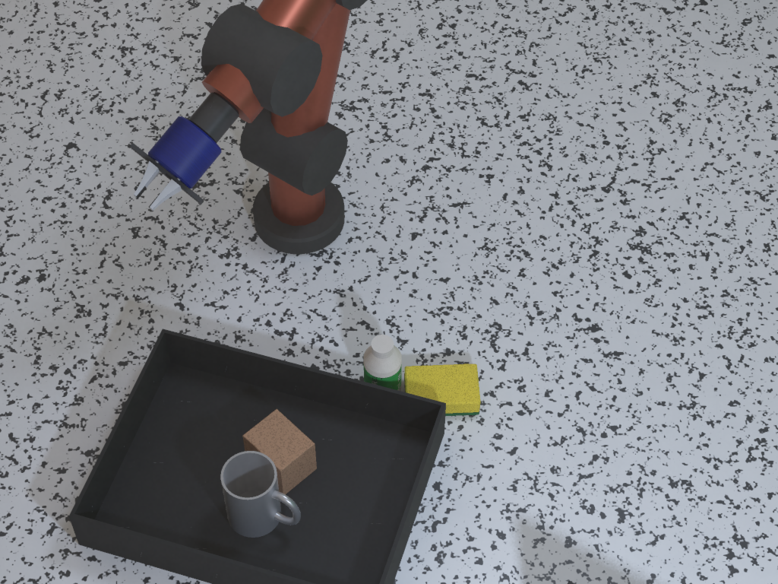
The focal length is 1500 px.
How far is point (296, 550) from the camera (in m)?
1.906
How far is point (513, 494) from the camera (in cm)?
195.9
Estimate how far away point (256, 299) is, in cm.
215.1
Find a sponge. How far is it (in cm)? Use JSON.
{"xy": [446, 386], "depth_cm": 202.3}
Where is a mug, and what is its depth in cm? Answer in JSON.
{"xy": [252, 482], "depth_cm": 193.8}
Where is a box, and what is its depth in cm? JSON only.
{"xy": [283, 449], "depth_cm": 192.2}
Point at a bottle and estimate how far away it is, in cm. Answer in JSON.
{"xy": [383, 363], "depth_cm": 198.1}
